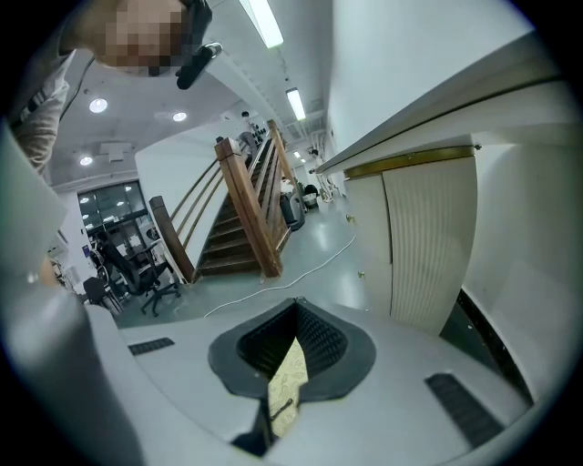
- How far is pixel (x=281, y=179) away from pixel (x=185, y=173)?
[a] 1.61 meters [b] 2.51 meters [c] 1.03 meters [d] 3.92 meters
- [a] 1.61 meters
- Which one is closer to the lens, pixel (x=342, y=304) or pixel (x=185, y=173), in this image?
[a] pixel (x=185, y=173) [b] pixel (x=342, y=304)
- [b] pixel (x=342, y=304)
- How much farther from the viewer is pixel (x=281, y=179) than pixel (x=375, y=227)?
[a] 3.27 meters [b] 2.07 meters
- [b] 2.07 meters
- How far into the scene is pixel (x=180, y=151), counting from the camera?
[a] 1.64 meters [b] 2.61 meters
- [a] 1.64 meters
